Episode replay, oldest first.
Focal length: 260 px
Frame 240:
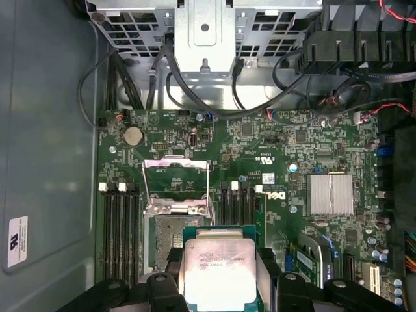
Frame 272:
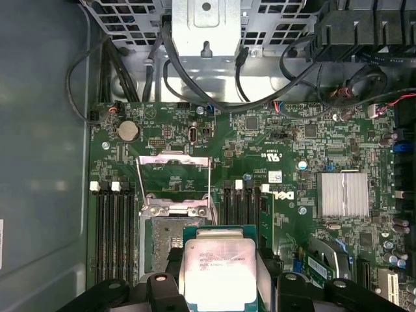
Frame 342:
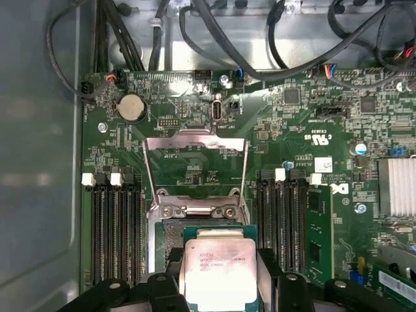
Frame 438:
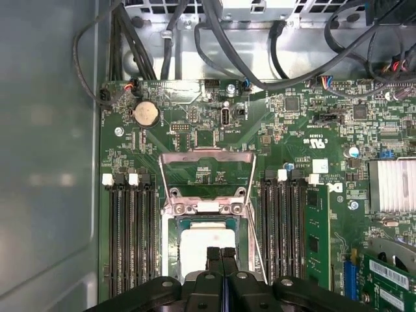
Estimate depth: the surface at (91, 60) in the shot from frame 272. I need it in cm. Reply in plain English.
The surface at (91, 60) in the shot from frame 272 sits 26 cm from the camera.
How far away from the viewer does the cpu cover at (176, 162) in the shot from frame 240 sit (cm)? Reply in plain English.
The camera is separated from the cpu cover at (176, 162) in the shot from frame 240 by 27 cm.
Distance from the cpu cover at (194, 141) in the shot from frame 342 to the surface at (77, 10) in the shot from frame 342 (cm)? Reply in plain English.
The distance of the surface at (77, 10) in the shot from frame 342 from the cpu cover at (194, 141) in the shot from frame 342 is about 13 cm.
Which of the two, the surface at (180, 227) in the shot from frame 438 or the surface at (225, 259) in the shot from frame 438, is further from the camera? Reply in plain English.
Looking at the surface at (180, 227) in the shot from frame 438 and the surface at (225, 259) in the shot from frame 438, the one further back is the surface at (180, 227) in the shot from frame 438.
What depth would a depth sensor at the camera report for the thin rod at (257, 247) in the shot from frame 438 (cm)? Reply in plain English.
The camera is separated from the thin rod at (257, 247) in the shot from frame 438 by 21 cm.
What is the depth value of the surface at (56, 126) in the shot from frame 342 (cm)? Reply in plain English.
As far as I can tell, the surface at (56, 126) in the shot from frame 342 is 17 cm from the camera.
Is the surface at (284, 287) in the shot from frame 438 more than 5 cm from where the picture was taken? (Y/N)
Y
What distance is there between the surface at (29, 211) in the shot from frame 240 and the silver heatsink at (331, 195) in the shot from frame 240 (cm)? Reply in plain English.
Measured point to point, the surface at (29, 211) in the shot from frame 240 and the silver heatsink at (331, 195) in the shot from frame 240 are 27 cm apart.
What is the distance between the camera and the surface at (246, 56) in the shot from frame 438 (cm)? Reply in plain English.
The surface at (246, 56) in the shot from frame 438 has a depth from the camera of 23 cm.
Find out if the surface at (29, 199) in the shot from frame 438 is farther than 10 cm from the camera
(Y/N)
Y
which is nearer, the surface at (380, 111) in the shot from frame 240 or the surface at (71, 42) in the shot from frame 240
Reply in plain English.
Out of the surface at (380, 111) in the shot from frame 240 and the surface at (71, 42) in the shot from frame 240, closest to the camera is the surface at (71, 42) in the shot from frame 240.
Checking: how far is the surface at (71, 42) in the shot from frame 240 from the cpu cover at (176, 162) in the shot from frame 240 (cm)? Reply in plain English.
The surface at (71, 42) in the shot from frame 240 and the cpu cover at (176, 162) in the shot from frame 240 sit about 15 cm from each other.
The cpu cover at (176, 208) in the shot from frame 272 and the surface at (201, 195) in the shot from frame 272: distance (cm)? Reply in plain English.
Measured point to point, the cpu cover at (176, 208) in the shot from frame 272 and the surface at (201, 195) in the shot from frame 272 are 3 cm apart.
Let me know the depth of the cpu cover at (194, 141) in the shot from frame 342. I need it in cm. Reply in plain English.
In camera coordinates, the cpu cover at (194, 141) in the shot from frame 342 has a depth of 20 cm.
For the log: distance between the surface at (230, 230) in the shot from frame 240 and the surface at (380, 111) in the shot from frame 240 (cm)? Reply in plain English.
The distance from the surface at (230, 230) in the shot from frame 240 to the surface at (380, 111) in the shot from frame 240 is 22 cm.
